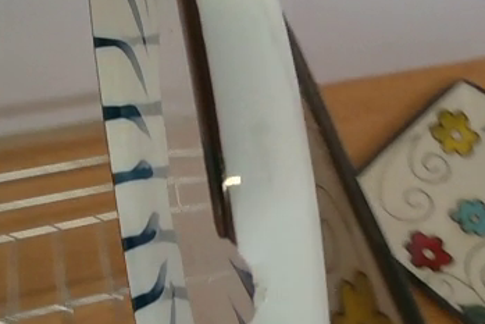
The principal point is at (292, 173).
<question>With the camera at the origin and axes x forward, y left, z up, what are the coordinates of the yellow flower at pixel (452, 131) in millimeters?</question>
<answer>(499, -146, 39)</answer>
